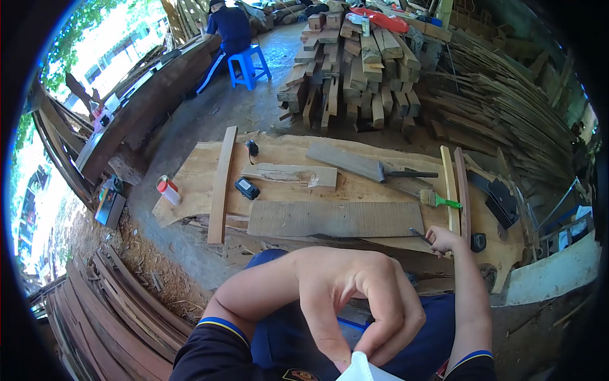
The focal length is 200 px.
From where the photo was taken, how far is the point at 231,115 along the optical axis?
1.617m

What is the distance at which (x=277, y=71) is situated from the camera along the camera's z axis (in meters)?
1.913

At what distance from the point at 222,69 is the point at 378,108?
164.3 cm

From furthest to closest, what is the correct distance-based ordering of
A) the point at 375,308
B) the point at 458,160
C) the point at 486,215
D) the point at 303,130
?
the point at 303,130
the point at 458,160
the point at 486,215
the point at 375,308

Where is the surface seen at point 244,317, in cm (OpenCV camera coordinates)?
(-10.0, 19.1, 25.3)

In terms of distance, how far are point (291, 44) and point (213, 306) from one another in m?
3.273

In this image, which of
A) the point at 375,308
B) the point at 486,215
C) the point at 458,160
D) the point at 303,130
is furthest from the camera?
the point at 303,130

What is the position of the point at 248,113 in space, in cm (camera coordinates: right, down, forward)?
(-54.2, -75.6, 160.7)

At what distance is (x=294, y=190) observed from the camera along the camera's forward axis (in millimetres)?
710

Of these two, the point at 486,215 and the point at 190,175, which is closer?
the point at 486,215

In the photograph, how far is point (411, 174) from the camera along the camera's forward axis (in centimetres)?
70.5

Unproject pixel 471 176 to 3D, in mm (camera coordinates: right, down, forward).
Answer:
(783, -98, 686)

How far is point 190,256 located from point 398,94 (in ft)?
5.980

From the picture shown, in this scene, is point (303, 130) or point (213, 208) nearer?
point (213, 208)

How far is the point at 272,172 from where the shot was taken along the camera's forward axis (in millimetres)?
733

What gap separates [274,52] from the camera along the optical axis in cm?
221.9

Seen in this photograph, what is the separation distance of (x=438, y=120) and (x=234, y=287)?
184.7 centimetres

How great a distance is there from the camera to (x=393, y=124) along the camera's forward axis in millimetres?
1274

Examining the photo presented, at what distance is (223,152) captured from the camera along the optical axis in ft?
2.614

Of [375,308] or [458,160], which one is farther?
[458,160]

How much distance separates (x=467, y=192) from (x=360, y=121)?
37.59 inches

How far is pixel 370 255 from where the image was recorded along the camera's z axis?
0.135 meters

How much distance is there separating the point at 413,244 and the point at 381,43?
1242 mm
